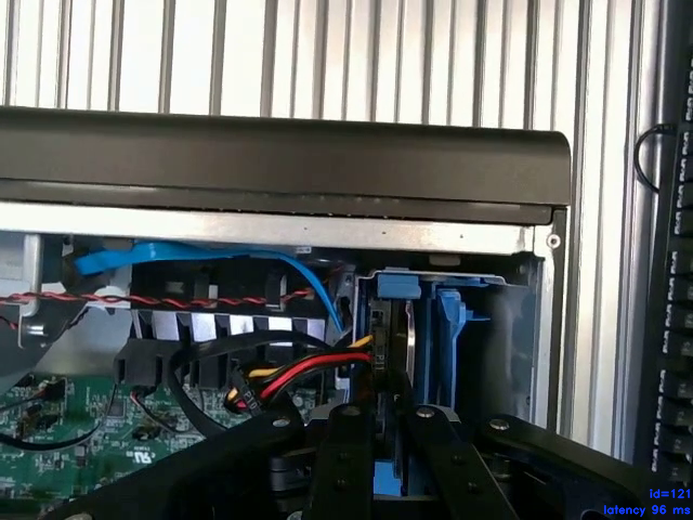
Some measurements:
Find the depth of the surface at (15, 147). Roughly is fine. 155 millimetres
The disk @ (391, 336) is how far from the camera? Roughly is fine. 172 millimetres
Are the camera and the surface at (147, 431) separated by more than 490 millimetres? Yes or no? No
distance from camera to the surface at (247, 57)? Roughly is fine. 331 millimetres
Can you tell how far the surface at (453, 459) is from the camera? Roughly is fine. 83 millimetres
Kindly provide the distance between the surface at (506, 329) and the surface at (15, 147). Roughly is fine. 214 millimetres
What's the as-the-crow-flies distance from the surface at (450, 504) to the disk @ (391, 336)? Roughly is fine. 104 millimetres
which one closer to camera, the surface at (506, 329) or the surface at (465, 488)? The surface at (465, 488)
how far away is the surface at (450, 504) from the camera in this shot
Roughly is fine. 68 millimetres
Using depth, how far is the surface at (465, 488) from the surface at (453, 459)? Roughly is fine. 10 millimetres
